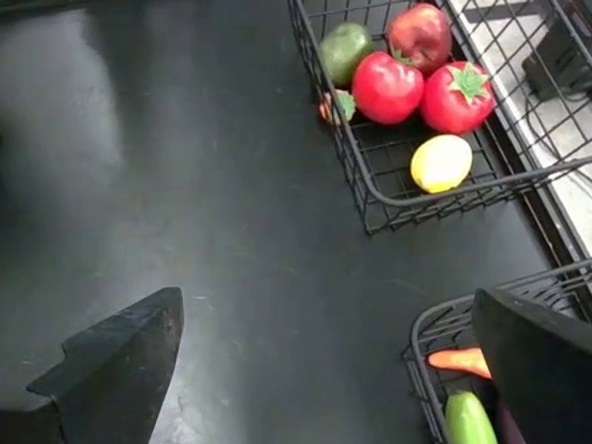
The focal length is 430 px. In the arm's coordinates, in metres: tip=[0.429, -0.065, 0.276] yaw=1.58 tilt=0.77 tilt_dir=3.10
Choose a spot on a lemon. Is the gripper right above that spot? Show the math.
Lemon: pixel (440, 163)
Going straight down, the gripper lands at: (297, 389)
Gap right in the image ≈ 0.130 m
Gap up in the image ≈ 0.192 m
Image right, in the arm's axes = (cos(yaw), sin(yaw)) = (cos(1.58), sin(1.58)) = (-0.009, 1.000)
Image up, in the arm's axes = (-sin(yaw), cos(yaw)) = (-1.000, -0.009)
Move = gap right × image right + gap up × image up = 0.130 × (-0.009, 1.000) + 0.192 × (-1.000, -0.009) = (-0.193, 0.128) m
Target = tip + move = (0.429, -0.065) + (-0.193, 0.128) = (0.236, 0.063) m
Distance to move = √((-0.193)² + 0.128²) = 0.232 m
Lined up (within 0.02 m)? 0.232 ≥ 0.02, so no
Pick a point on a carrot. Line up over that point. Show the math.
Carrot: pixel (459, 360)
Going straight down, the gripper lands at: (297, 389)
Gap right in the image ≈ 0.134 m
Gap up in the image ≈ 0.022 m
Image right, in the arm's axes = (cos(yaw), sin(yaw)) = (cos(1.58), sin(1.58)) = (-0.009, 1.000)
Image up, in the arm's axes = (-sin(yaw), cos(yaw)) = (-1.000, -0.009)
Move = gap right × image right + gap up × image up = 0.134 × (-0.009, 1.000) + 0.022 × (-1.000, -0.009) = (-0.023, 0.134) m
Target = tip + move = (0.429, -0.065) + (-0.023, 0.134) = (0.406, 0.069) m
Distance to move = √((-0.023)² + 0.134²) = 0.136 m
Lined up before the move (within 0.02 m)? 0.136 ≥ 0.02, so no
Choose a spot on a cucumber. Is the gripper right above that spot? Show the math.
Cucumber: pixel (475, 434)
Going straight down, the gripper lands at: (297, 389)
Gap right in the image ≈ 0.133 m
Gap up in the image ≈ -0.034 m
Image right, in the arm's axes = (cos(yaw), sin(yaw)) = (cos(1.58), sin(1.58)) = (-0.009, 1.000)
Image up, in the arm's axes = (-sin(yaw), cos(yaw)) = (-1.000, -0.009)
Move = gap right × image right + gap up × image up = 0.133 × (-0.009, 1.000) + (-0.034) × (-1.000, -0.009) = (0.033, 0.133) m
Target = tip + move = (0.429, -0.065) + (0.033, 0.133) = (0.462, 0.068) m
Distance to move = √(0.033² + 0.133²) = 0.137 m
Lined up (within 0.02 m)? 0.137 ≥ 0.02, so no
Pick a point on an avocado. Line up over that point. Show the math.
Avocado: pixel (343, 50)
Going straight down, the gripper lands at: (297, 389)
Gap right in the image ≈ 0.044 m
Gap up in the image ≈ 0.318 m
Image right, in the arm's axes = (cos(yaw), sin(yaw)) = (cos(1.58), sin(1.58)) = (-0.009, 1.000)
Image up, in the arm's axes = (-sin(yaw), cos(yaw)) = (-1.000, -0.009)
Move = gap right × image right + gap up × image up = 0.044 × (-0.009, 1.000) + 0.318 × (-1.000, -0.009) = (-0.318, 0.041) m
Target = tip + move = (0.429, -0.065) + (-0.318, 0.041) = (0.111, -0.024) m
Distance to move = √((-0.318)² + 0.041²) = 0.321 m
Lined up before the move (within 0.02 m)? 0.321 ≥ 0.02, so no
